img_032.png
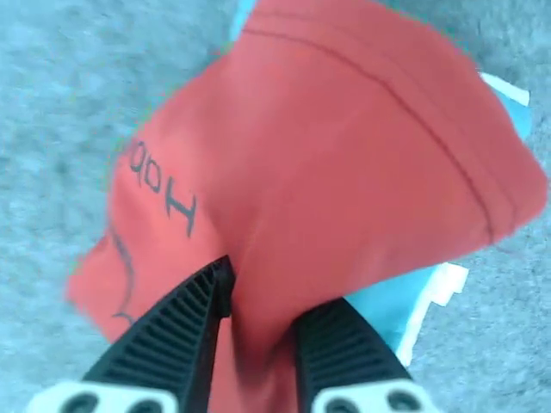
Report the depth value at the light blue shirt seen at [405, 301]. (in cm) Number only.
19.2
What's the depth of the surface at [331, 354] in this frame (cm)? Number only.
9.0
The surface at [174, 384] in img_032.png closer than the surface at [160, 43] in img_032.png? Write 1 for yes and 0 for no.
1
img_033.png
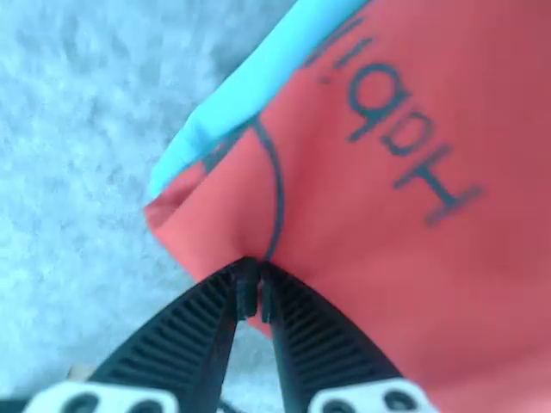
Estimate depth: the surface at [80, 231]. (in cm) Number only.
18.6
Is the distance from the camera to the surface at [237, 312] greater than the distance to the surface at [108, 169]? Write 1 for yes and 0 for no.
0
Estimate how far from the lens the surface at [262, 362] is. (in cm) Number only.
23.2
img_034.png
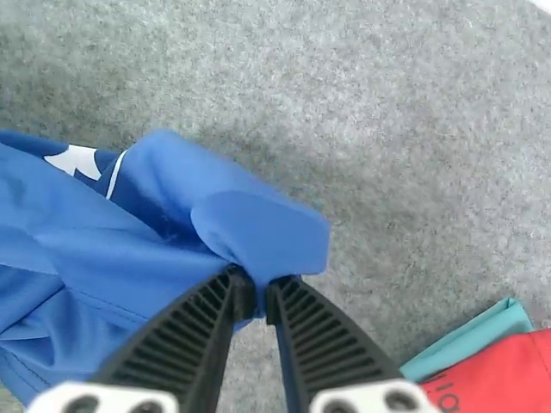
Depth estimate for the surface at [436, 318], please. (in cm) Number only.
27.6
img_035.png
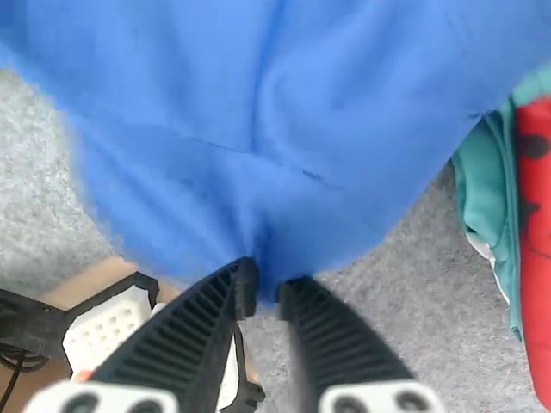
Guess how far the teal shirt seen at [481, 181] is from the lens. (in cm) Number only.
16.0
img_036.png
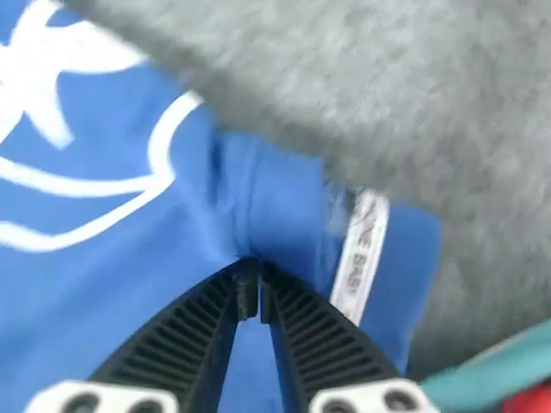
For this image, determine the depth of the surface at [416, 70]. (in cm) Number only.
13.8
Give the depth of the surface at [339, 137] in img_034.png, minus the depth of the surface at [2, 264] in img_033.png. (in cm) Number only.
5.9
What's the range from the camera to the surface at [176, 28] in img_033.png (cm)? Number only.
12.8
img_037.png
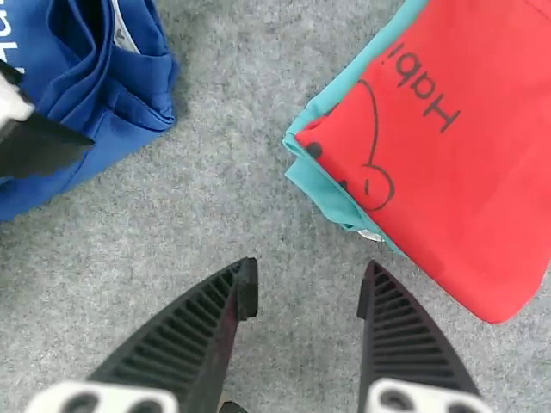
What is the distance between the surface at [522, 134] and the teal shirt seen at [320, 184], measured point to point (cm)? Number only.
11.3
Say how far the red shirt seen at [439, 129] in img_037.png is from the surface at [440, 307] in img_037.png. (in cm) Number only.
12.7
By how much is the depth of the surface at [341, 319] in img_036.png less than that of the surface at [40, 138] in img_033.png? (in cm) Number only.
5.9
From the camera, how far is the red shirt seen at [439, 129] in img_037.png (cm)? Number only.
22.1
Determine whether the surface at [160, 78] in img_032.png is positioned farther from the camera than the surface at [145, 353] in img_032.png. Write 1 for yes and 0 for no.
1
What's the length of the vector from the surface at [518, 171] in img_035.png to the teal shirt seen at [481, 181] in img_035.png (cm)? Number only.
1.6
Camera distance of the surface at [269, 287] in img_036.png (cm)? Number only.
11.8
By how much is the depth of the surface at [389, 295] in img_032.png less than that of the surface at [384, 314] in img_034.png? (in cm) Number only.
7.6
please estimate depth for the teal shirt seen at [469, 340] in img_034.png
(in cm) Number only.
24.9
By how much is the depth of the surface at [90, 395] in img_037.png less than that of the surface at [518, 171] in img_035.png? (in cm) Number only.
7.3
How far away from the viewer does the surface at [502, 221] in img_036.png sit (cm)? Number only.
15.4
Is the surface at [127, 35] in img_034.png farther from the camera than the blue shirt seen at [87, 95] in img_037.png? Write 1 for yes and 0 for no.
1
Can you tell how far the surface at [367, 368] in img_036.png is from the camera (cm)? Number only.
8.3
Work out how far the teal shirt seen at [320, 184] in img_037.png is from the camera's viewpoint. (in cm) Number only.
22.1
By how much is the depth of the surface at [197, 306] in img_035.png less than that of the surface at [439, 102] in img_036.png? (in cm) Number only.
3.7
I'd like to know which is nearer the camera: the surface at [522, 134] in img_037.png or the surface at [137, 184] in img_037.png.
surface at [522, 134] in img_037.png
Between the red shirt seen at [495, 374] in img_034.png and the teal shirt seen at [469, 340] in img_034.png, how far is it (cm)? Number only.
2.3
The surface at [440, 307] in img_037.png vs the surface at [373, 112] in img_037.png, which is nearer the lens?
surface at [373, 112] in img_037.png
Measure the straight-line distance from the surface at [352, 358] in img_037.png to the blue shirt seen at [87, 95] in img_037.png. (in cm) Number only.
22.9
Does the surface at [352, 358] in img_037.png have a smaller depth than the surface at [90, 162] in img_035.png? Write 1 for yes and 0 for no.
0
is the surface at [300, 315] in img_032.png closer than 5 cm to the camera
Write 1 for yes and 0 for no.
0
